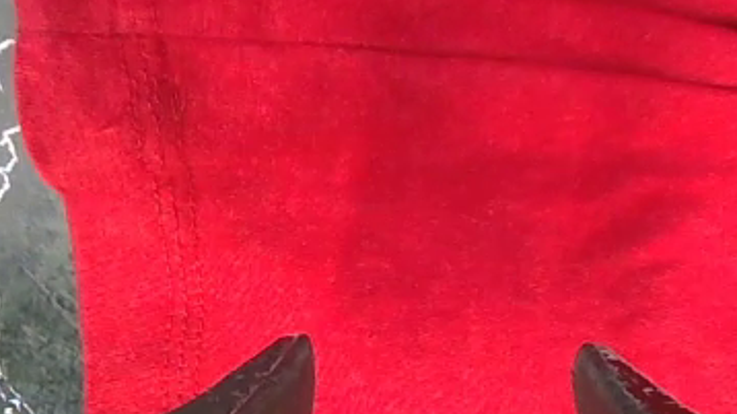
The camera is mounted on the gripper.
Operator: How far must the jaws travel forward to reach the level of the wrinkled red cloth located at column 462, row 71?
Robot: 45 mm
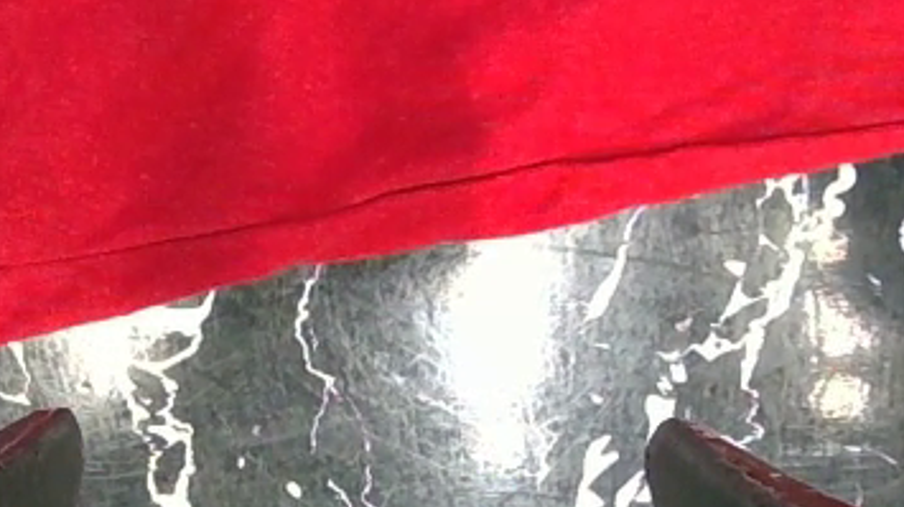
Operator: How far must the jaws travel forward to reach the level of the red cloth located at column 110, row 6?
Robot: 98 mm
